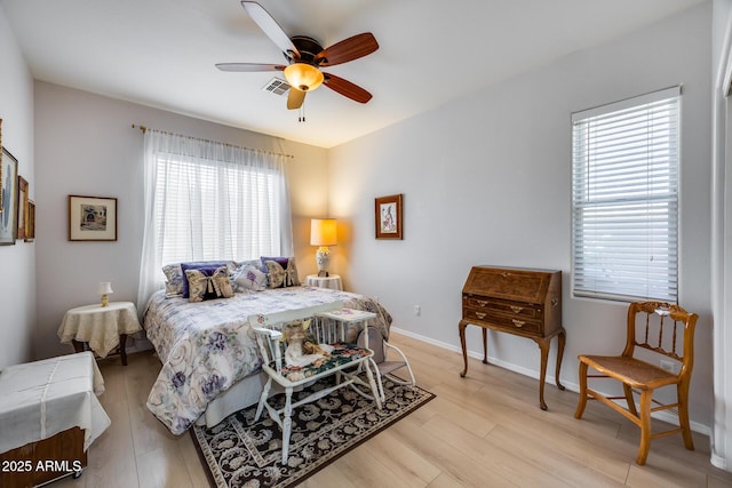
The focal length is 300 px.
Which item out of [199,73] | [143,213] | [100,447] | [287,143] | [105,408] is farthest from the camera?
[287,143]

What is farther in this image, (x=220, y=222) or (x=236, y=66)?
(x=220, y=222)

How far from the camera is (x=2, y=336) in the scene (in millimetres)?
1868

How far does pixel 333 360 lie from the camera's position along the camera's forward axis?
2012 millimetres

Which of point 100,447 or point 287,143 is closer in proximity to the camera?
point 100,447

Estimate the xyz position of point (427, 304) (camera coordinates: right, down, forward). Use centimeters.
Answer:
(73, 72, 353)

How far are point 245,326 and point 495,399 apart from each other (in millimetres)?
1991

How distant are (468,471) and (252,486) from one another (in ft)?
3.73

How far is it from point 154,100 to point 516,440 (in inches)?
174

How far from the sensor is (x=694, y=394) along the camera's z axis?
75.4 inches

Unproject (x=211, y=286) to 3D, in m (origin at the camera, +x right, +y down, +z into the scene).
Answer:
(-1.57, 0.43, 3.01)

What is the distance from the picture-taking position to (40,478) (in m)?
1.47

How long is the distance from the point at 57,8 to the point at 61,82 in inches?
51.7

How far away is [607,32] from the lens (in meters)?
2.13

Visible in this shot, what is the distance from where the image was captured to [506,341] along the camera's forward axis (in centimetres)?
283

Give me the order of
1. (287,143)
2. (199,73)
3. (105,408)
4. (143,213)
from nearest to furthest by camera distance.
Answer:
1. (105,408)
2. (199,73)
3. (143,213)
4. (287,143)

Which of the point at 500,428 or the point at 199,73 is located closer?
the point at 500,428

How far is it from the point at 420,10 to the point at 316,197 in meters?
3.20

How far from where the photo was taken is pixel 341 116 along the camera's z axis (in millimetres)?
3604

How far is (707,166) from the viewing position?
1851 mm

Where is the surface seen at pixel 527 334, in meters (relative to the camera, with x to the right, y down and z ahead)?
(1.23, 0.69, 2.26)

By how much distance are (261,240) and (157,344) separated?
1.86 metres

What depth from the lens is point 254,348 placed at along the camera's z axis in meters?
2.09
